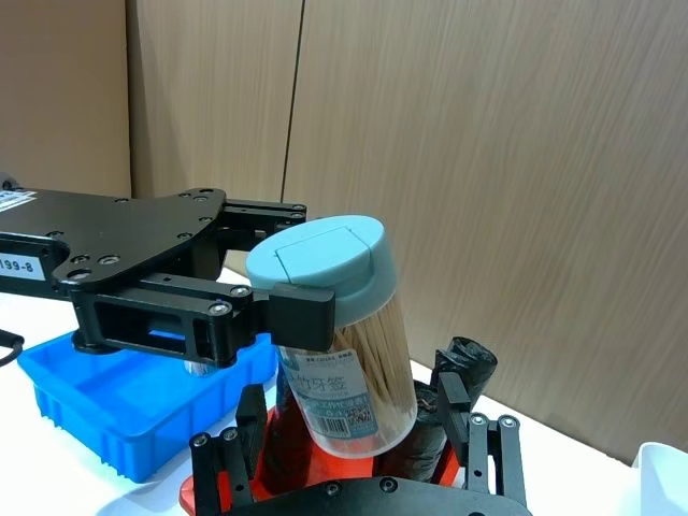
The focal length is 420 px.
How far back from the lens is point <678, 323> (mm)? About 453 mm.
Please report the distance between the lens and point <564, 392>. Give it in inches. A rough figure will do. Roughly 21 in from the viewpoint.
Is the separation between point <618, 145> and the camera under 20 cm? nope
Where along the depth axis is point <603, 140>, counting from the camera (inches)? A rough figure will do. Approximately 18 in.
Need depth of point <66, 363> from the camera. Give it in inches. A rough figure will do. Depth: 18 in.
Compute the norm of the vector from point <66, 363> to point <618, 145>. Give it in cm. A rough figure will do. Approximately 64 cm.
